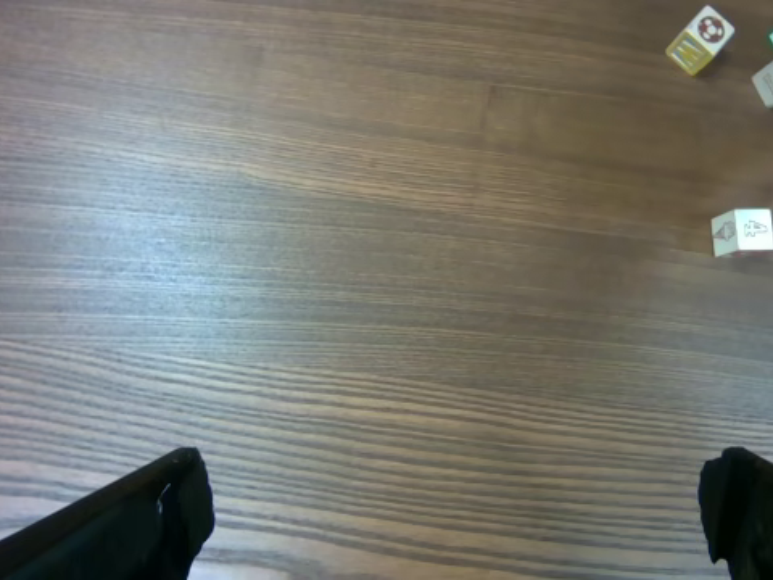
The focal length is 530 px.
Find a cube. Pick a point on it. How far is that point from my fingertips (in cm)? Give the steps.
Where the fingertips would meet: at (460, 476), depth ≈ 9.5 cm
Cube: at (706, 37), depth ≈ 38.4 cm
Forward = object depth - fingertip depth = 38.4 - 9.5 = 28.9 cm
Right of the fingertips ≈ 17.9 cm
Down from the fingertips ≈ -22.2 cm
Distance = sqrt(forward^2 + right^2 + down^2) = sqrt(28.9^2 + 17.9^2 + (-22.2)^2) = 40.6 cm
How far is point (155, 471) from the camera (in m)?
0.08
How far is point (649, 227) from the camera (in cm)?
39.3
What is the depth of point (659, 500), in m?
0.37
